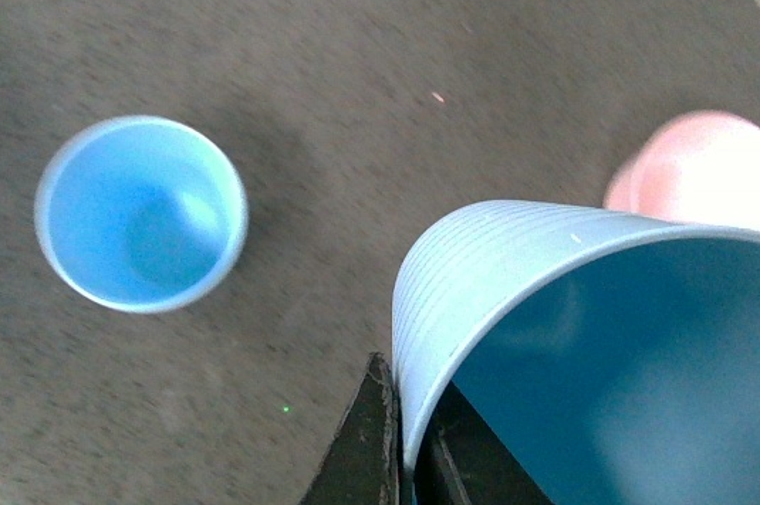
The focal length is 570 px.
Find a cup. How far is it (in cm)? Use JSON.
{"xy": [142, 204], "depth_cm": 29.2}
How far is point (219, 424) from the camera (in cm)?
28.6
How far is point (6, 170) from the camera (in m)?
0.285
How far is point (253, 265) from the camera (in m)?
0.302
